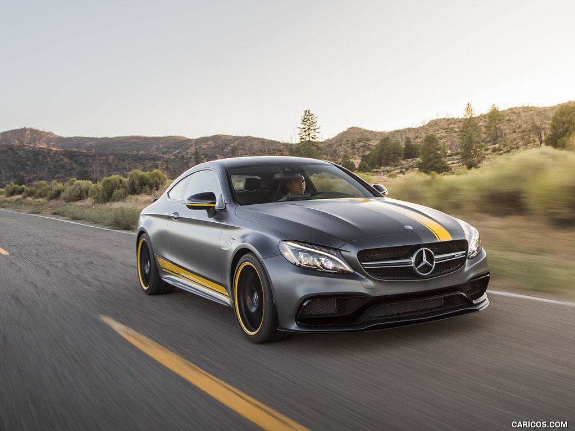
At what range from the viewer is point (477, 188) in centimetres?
1167

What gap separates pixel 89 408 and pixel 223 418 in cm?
84

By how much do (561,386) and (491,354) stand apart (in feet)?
2.14

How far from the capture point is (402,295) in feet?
12.9

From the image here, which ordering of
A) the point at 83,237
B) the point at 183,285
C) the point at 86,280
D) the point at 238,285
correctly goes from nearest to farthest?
the point at 238,285, the point at 183,285, the point at 86,280, the point at 83,237

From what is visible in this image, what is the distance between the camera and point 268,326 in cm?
421

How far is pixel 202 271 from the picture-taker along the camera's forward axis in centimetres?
535

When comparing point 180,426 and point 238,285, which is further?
point 238,285

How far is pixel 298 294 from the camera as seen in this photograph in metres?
3.94

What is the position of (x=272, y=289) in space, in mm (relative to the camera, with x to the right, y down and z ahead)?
(-115, 552, 4125)

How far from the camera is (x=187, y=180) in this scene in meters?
6.38

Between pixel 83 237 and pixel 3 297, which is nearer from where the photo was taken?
pixel 3 297

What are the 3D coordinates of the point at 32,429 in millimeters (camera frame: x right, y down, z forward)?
(-1375, 1154, 2996)

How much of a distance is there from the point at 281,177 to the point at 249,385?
256 centimetres

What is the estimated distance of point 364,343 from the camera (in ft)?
13.8

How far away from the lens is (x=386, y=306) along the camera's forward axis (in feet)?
13.0

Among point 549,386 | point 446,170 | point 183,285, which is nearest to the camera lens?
point 549,386

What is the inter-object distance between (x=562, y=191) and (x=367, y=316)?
23.1ft

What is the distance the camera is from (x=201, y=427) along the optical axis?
2891 millimetres

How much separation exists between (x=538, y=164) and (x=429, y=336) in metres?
7.82

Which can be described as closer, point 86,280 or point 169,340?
point 169,340

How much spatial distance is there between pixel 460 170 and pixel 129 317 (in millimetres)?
12507

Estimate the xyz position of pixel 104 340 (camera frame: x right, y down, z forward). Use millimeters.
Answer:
(-1566, 1067, 4750)
